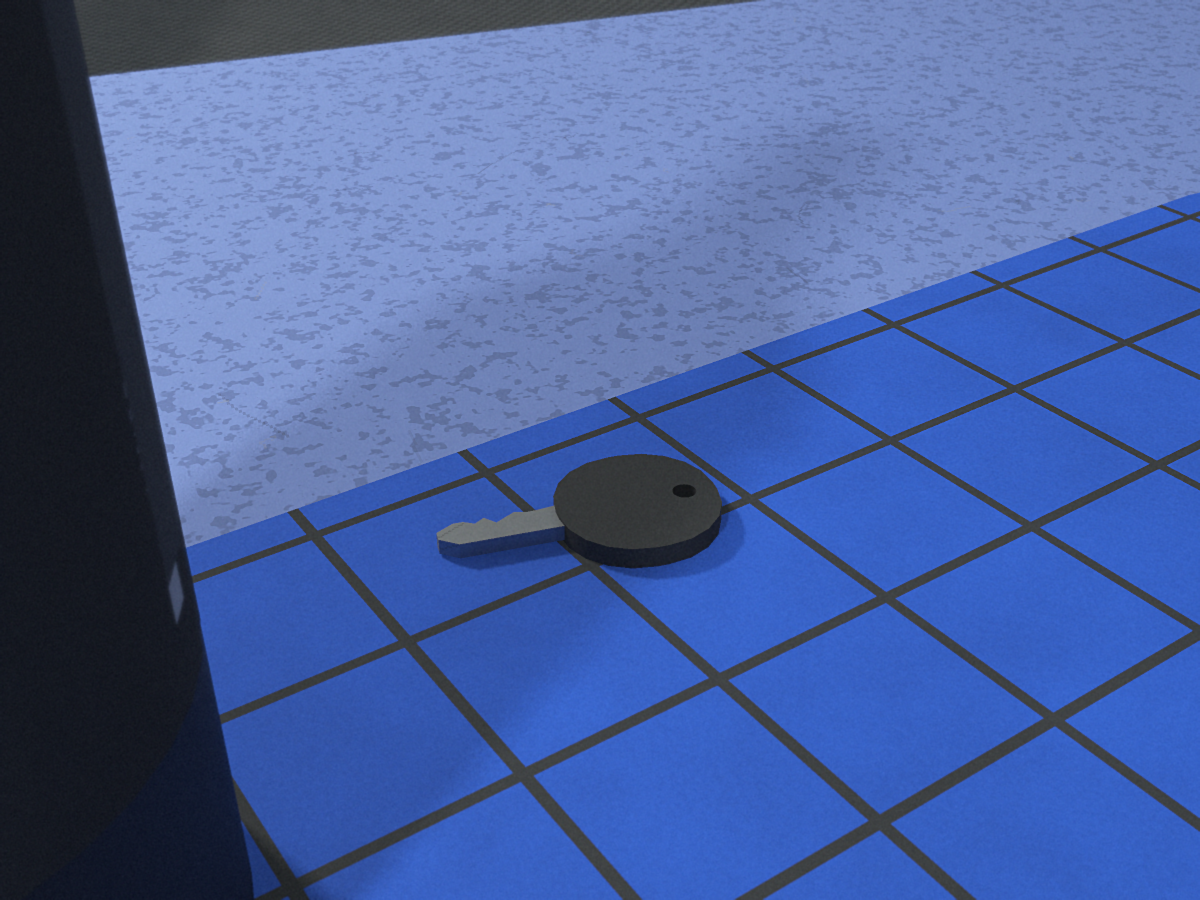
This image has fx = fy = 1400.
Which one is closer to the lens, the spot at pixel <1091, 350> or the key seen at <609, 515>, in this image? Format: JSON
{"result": "key seen at <609, 515>"}
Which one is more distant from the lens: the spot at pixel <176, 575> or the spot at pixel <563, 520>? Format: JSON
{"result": "spot at pixel <563, 520>"}
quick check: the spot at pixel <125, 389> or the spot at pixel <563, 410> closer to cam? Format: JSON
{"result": "spot at pixel <125, 389>"}
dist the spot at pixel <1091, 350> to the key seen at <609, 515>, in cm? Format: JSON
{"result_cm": 11.5}
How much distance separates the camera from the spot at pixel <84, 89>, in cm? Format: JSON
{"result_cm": 11.3}
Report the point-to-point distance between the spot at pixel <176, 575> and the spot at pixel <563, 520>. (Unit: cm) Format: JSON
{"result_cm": 9.9}
